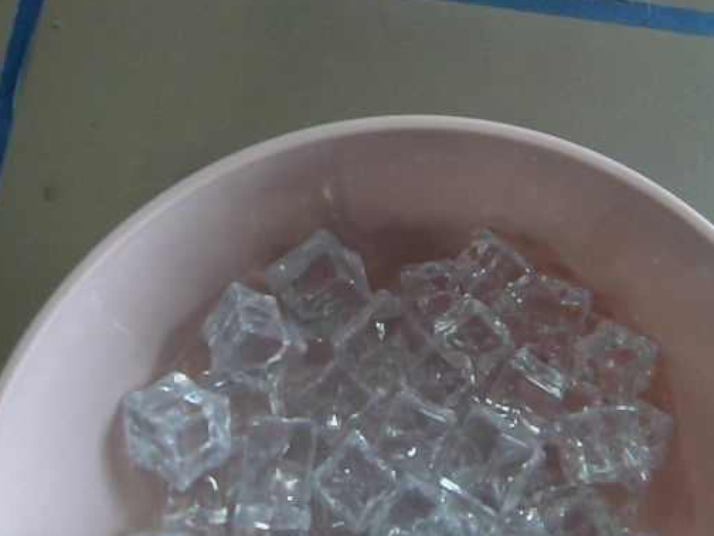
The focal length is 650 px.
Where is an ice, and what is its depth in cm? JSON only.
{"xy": [176, 421], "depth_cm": 19.2}
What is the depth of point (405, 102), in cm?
25.4
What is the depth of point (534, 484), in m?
0.191
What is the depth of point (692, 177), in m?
0.250
